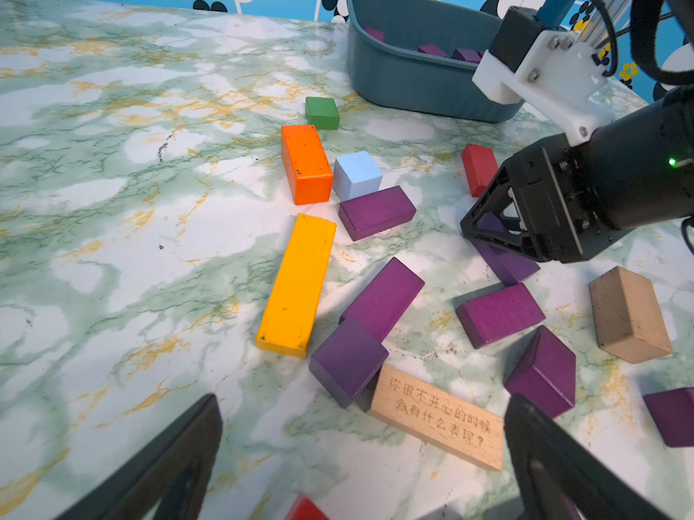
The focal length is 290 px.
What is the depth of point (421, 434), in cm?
15.8
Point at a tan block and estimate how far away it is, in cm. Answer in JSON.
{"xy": [630, 327], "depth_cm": 20.8}
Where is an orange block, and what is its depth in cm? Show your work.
Position in the image: (304, 156)
Opposite edges: (297, 125), (316, 202)
Size in pixels = sqrt((316 - 297)^2 + (202 - 125)^2) = 79 px
Physical size: about 6.5 cm
Distance from the camera = focal length * physical size / size in pixels = 290 * 6.5 / 79 = 23.9 cm
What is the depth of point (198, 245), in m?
0.203
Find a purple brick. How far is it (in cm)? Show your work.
Position in the image: (382, 210)
Opposite edges: (370, 193), (383, 230)
Size in pixels = sqrt((383 - 370)^2 + (230 - 193)^2) = 39 px
Physical size: about 3.2 cm
Distance from the camera = focal length * physical size / size in pixels = 290 * 3.2 / 39 = 23.8 cm
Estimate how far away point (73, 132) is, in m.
0.233
